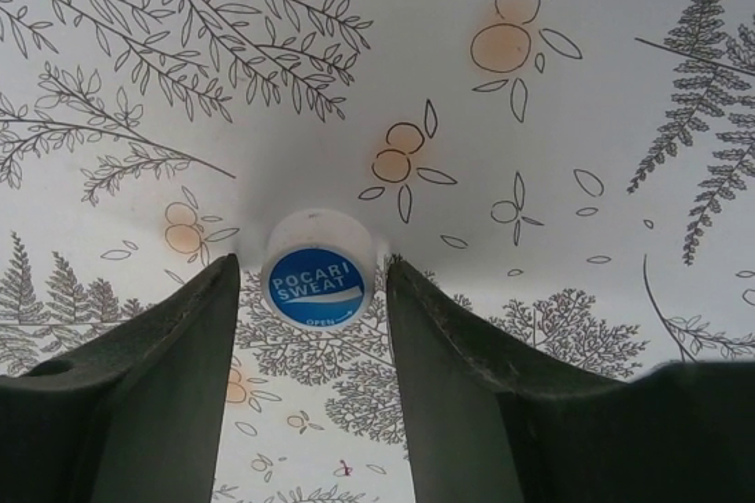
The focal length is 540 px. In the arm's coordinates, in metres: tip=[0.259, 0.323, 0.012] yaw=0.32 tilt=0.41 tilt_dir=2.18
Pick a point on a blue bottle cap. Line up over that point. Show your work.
Blue bottle cap: pixel (315, 267)
Going straight down, the gripper lands at: (311, 270)
Error right in the image ~ 0.003 m
Error up in the image ~ 0.009 m
Image right, in the arm's axes = (cos(yaw), sin(yaw)) = (cos(0.32), sin(0.32)) = (0.949, 0.315)
Image up, in the arm's axes = (-sin(yaw), cos(yaw)) = (-0.315, 0.949)
Move = error right * image right + error up * image up = 0.003 * (0.949, 0.315) + 0.009 * (-0.315, 0.949) = (0.000, 0.009) m
New position = tip + move = (0.259, 0.323) + (0.000, 0.009) = (0.259, 0.332) m
Distance to move = sqrt(0.000**2 + 0.009**2) = 0.009 m
Already lined up (within 0.02 m)? 0.009 < 0.02, so yes
